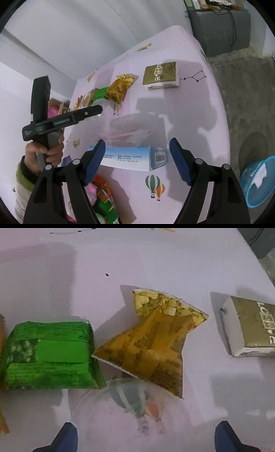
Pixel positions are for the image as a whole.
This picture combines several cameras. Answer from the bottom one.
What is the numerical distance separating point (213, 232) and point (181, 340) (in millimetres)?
221

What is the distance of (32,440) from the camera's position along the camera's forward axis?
142mm

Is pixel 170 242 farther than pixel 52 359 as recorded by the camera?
Yes

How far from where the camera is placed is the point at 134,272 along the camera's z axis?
0.224 meters

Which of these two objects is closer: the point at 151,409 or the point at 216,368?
the point at 151,409

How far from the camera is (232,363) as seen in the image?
204 mm

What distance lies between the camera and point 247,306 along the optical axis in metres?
0.202

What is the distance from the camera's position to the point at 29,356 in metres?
0.144

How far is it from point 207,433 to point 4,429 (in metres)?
0.153

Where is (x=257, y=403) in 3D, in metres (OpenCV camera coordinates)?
(0.113, 0.057, 0.194)

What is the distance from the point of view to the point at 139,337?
15.6 centimetres

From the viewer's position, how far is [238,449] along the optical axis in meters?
0.084

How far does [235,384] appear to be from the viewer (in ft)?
0.643

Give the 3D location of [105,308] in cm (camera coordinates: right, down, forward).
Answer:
(-2.7, -2.8, 19.8)

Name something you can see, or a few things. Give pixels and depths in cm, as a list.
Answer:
- pink table (107, 239): 23.8 cm
- gold box (260, 326): 19.5 cm

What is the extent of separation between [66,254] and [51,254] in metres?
0.016

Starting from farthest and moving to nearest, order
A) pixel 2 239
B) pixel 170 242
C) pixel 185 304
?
1. pixel 170 242
2. pixel 2 239
3. pixel 185 304
